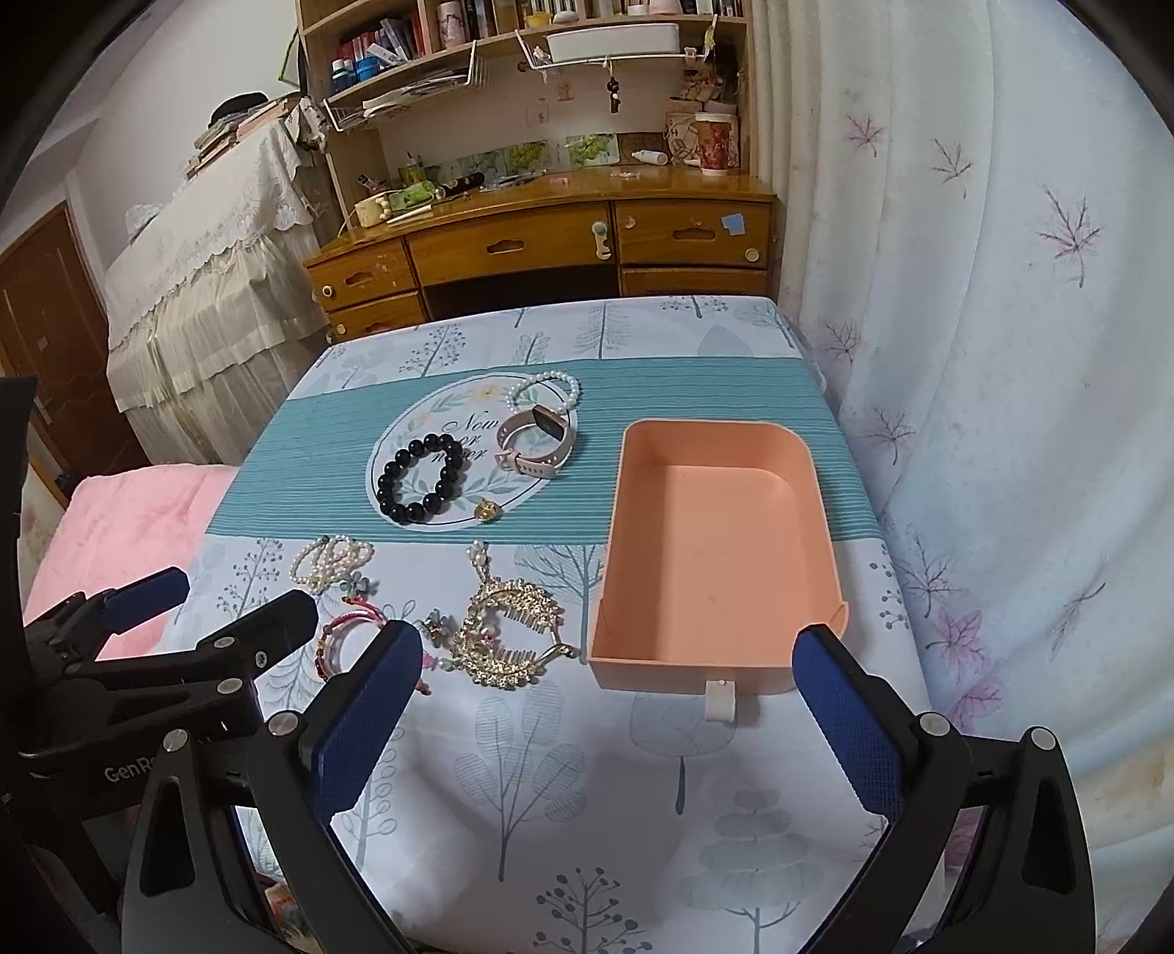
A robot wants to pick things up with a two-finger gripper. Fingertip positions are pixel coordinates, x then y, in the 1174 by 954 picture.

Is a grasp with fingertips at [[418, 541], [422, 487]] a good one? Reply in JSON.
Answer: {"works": true}

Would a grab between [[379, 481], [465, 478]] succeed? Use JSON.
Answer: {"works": true}

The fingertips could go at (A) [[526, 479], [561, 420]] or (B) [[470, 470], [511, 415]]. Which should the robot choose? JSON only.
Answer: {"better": "A", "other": "slips"}

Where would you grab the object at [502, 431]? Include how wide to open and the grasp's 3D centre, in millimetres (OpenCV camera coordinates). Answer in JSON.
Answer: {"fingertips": [[485, 460], [587, 429]], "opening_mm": 89, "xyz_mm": [-59, -50, 368]}

